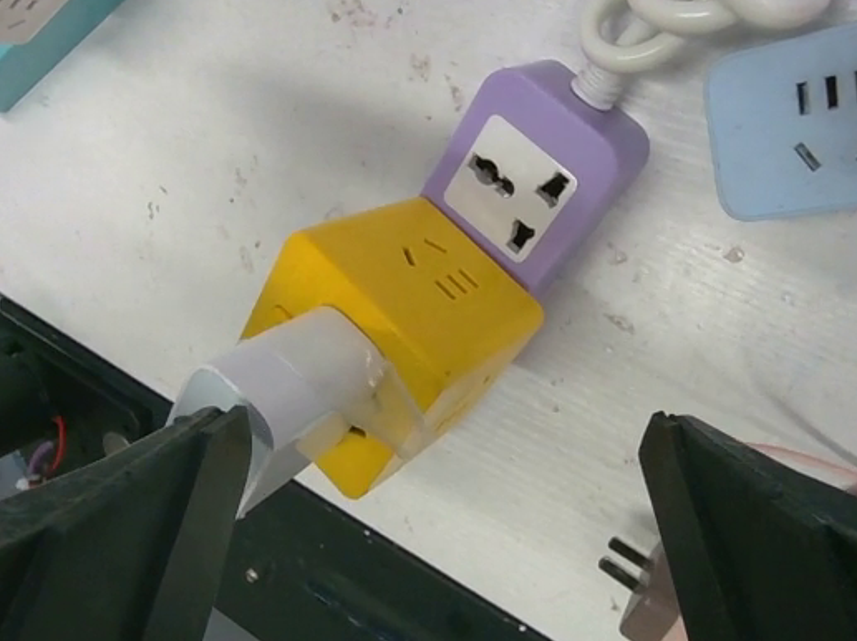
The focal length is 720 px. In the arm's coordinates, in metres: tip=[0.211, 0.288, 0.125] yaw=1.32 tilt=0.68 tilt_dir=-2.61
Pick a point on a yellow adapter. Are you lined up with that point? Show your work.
Yellow adapter: at (388, 265)
Spot straight below the gripper: (619, 268)
Gap right in the image ~ -0.042 m
Gap up in the image ~ 0.016 m
Image right, in the arm's axes = (cos(yaw), sin(yaw)) = (cos(1.32), sin(1.32)) = (0.248, 0.969)
Image up, in the arm's axes = (-sin(yaw), cos(yaw)) = (-0.969, 0.248)
Move = gap right * image right + gap up * image up = -0.042 * (0.248, 0.969) + 0.016 * (-0.969, 0.248) = (-0.026, -0.037) m
Goal = tip + move = (0.211, 0.288) + (-0.026, -0.037) = (0.185, 0.251) m
Length of the move = sqrt((-0.026)**2 + (-0.037)**2) = 0.045 m
Lined up (within 0.02 m)? 0.045 >= 0.02, so no
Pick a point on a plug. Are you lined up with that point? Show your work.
Plug: at (544, 158)
Spot straight below the gripper: (619, 268)
Gap right in the image ~ -0.016 m
Gap up in the image ~ 0.040 m
Image right, in the arm's axes = (cos(yaw), sin(yaw)) = (cos(1.32), sin(1.32)) = (0.248, 0.969)
Image up, in the arm's axes = (-sin(yaw), cos(yaw)) = (-0.969, 0.248)
Move = gap right * image right + gap up * image up = -0.016 * (0.248, 0.969) + 0.040 * (-0.969, 0.248) = (-0.043, -0.006) m
Goal = tip + move = (0.211, 0.288) + (-0.043, -0.006) = (0.168, 0.282) m
Length of the move = sqrt((-0.043)**2 + (-0.006)**2) = 0.043 m
Lined up (within 0.02 m)? 0.043 >= 0.02, so no
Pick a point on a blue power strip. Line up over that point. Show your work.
Blue power strip: at (827, 100)
Spot straight below the gripper: (619, 268)
Gap right in the image ~ 0.056 m
Gap up in the image ~ 0.061 m
Image right, in the arm's axes = (cos(yaw), sin(yaw)) = (cos(1.32), sin(1.32)) = (0.248, 0.969)
Image up, in the arm's axes = (-sin(yaw), cos(yaw)) = (-0.969, 0.248)
Move = gap right * image right + gap up * image up = 0.056 * (0.248, 0.969) + 0.061 * (-0.969, 0.248) = (-0.045, 0.069) m
Goal = tip + move = (0.211, 0.288) + (-0.045, 0.069) = (0.166, 0.357) m
Length of the move = sqrt((-0.045)**2 + 0.069**2) = 0.082 m
Lined up already (within 0.02 m)? 0.082 >= 0.02, so no
